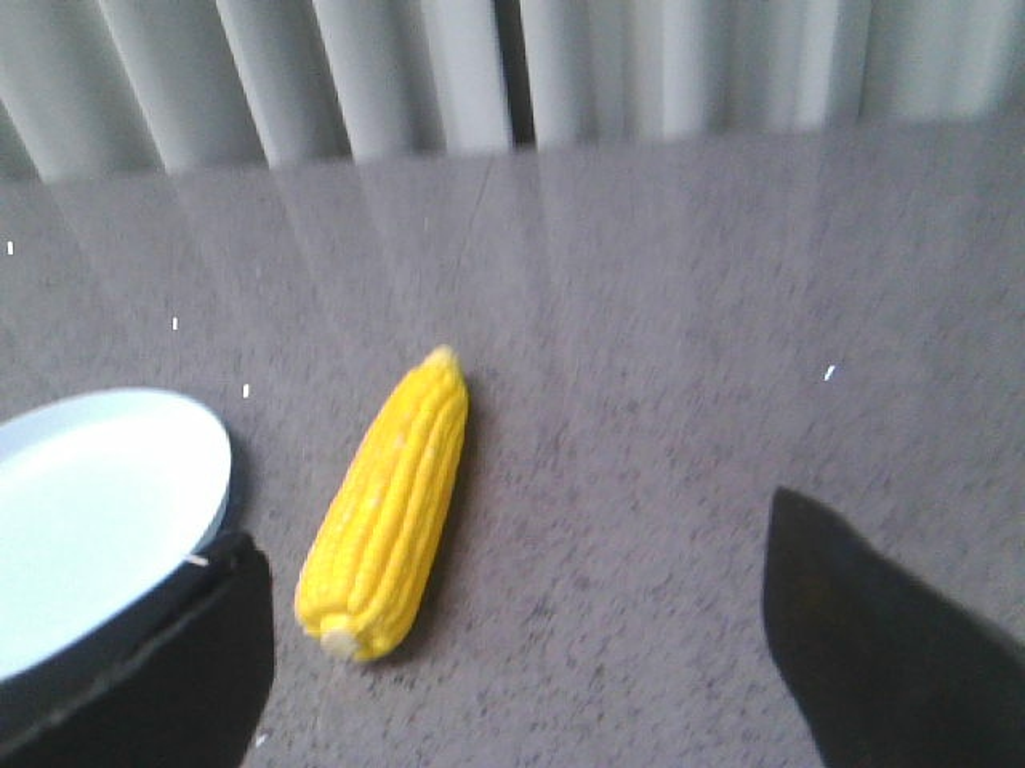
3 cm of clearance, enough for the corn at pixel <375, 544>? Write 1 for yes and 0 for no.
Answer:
0
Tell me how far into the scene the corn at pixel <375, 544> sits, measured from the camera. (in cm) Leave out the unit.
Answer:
31.4
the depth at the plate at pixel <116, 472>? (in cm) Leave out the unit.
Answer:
43.5
